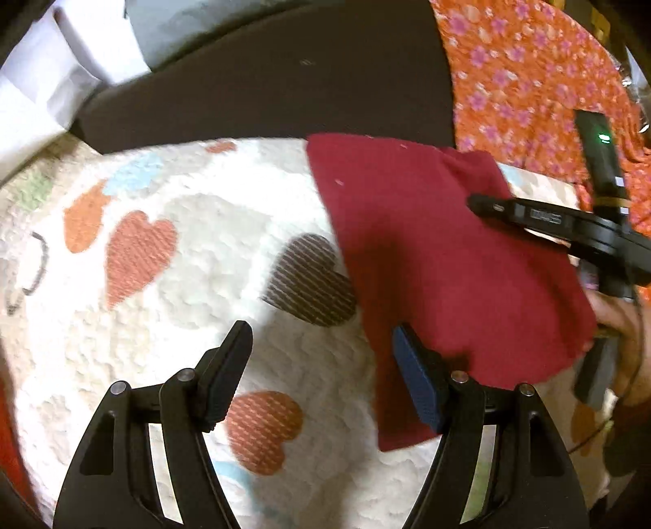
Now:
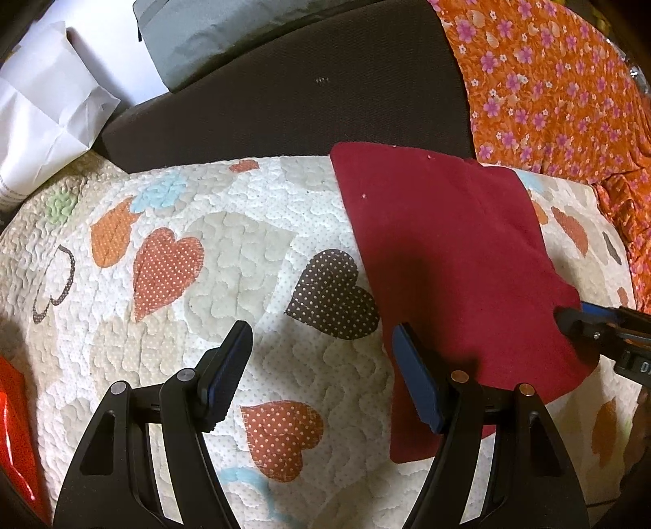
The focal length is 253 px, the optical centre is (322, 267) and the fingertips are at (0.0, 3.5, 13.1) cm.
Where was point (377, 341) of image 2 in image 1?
[356, 328]
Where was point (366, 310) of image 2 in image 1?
[344, 296]
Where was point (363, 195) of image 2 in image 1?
[339, 182]
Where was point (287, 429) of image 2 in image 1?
[266, 421]
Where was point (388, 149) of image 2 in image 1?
[364, 139]
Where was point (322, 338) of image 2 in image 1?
[299, 325]
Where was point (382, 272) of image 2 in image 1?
[360, 259]
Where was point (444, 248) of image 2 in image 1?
[424, 237]
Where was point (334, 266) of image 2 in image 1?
[310, 250]
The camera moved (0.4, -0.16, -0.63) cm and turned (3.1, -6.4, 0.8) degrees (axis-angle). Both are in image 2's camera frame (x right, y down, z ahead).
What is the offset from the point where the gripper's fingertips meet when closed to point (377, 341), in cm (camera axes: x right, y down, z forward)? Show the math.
In image 1: (356, 328)
Lens distortion: too large to triangulate
Estimated depth ~ 18.1 cm
Right of the camera ~ 4.2 cm
Down from the camera ~ 5.6 cm
Offset = (right, down, depth) - fingertips = (4.2, 5.6, 18.1) - (0.0, 3.5, 13.1) = (4.2, 2.1, 5.0) cm
If I closed now, would that point be between the fingertips? no
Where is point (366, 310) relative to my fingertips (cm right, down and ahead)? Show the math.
In image 1: (344, 296)
Lens distortion: small
Corrected for the turn = (344, 296) rotated by (-3.1, 6.4, -0.8) degrees = (374, 310)
Parallax in x = 374 - 366 = 8 px, too small to triangulate
Estimated depth ~ 19.4 cm
Right of the camera ~ 3.5 cm
Down from the camera ~ 3.4 cm
Offset = (right, down, depth) - fingertips = (3.5, 3.4, 19.4) - (0.0, 3.5, 13.1) = (3.5, -0.1, 6.3) cm
If I closed now, would that point be between the fingertips? no
